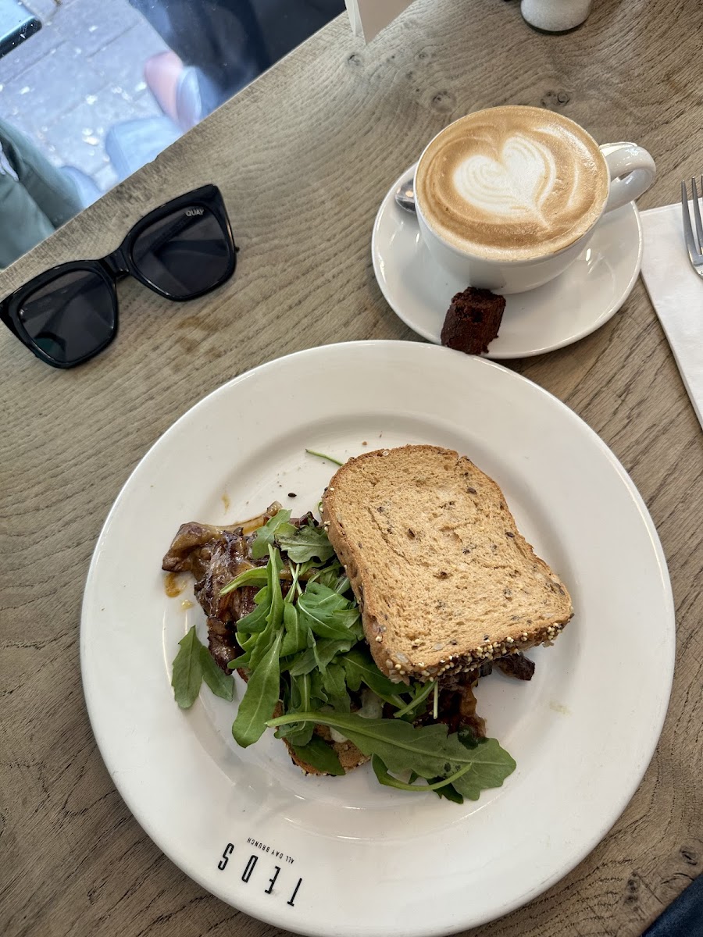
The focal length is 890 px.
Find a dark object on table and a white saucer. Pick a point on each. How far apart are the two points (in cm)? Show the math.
Dark object on table: at (472, 320), depth ≈ 45.6 cm
White saucer: at (523, 310), depth ≈ 48.1 cm
Offset in the image plane ≈ 3.2 cm
Depth offset = 48.1 - 45.6 = 2.5 cm
Total distance = √(offset in the image plane² + depth offset²) = √(3.2² + 2.5²) = 4.1 cm
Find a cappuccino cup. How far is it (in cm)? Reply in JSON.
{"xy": [519, 195], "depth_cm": 45.1}
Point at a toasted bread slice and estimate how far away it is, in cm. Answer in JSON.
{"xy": [437, 562], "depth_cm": 44.0}
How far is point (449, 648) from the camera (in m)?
0.409
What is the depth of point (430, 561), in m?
0.441
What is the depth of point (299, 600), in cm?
41.8
